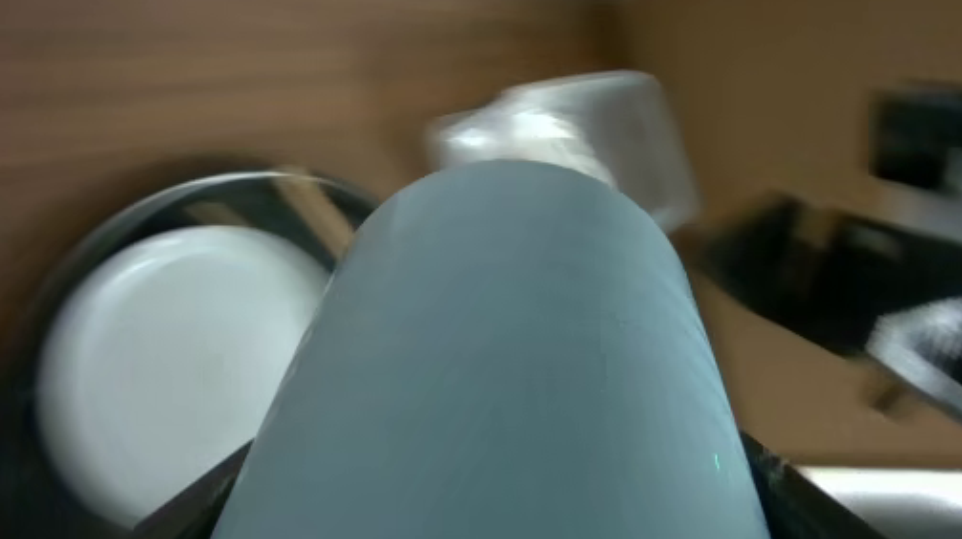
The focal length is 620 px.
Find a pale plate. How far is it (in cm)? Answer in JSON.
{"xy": [184, 320], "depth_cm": 38.8}
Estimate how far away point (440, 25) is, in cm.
66.1
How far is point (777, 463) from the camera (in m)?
0.080
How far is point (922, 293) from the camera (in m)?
0.263
